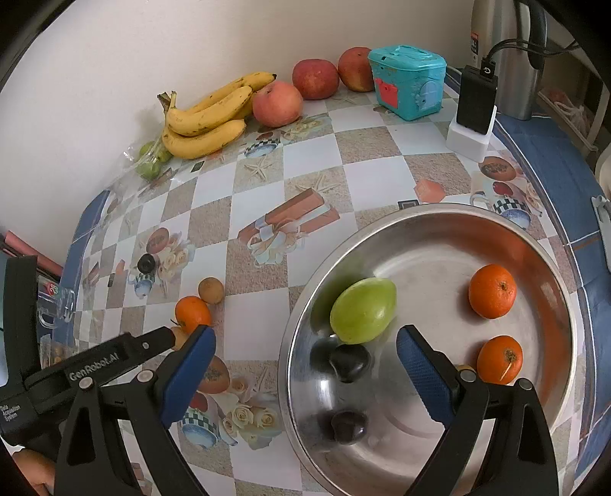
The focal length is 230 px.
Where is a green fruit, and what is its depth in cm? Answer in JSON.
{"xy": [363, 310], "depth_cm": 14.3}
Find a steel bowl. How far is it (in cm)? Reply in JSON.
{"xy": [429, 248], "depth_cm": 16.8}
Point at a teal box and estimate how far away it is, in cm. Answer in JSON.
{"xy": [408, 74], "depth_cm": 17.6}
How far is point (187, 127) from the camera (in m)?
0.289
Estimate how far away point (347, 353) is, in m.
0.149
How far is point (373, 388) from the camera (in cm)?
15.0
